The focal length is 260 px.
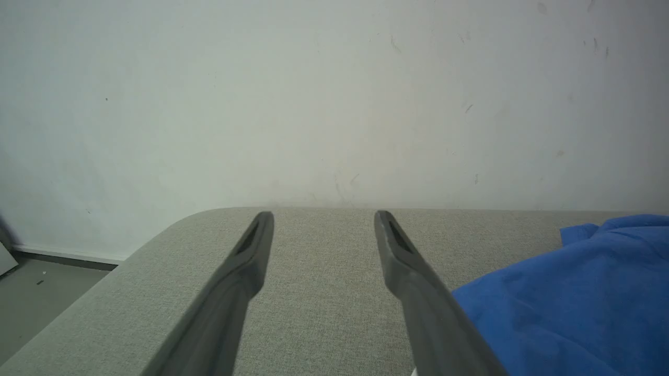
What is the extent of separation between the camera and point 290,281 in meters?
0.28

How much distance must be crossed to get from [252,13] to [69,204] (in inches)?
32.99

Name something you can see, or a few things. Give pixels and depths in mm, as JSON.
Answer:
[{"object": "pale wall", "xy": [335, 104], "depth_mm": 439}]

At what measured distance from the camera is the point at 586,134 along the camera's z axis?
15.02 inches

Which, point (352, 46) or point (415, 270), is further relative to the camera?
point (352, 46)

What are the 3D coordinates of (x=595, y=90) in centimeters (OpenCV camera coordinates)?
(38.2, -13.3, 35.0)

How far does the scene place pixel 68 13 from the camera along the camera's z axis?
459mm

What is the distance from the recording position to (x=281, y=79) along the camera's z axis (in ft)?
1.43

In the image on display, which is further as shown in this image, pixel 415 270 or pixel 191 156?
pixel 191 156

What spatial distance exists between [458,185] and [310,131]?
0.29 metres

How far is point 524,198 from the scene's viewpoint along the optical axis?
0.46 meters

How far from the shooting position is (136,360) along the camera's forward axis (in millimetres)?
214

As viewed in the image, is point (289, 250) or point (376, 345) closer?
point (376, 345)

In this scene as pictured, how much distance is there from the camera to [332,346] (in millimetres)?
203

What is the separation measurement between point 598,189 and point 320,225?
482 mm

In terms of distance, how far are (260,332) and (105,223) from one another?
82.0cm

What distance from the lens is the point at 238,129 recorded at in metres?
0.50

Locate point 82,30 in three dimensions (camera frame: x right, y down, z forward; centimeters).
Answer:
(-49.2, -29.9, 46.9)
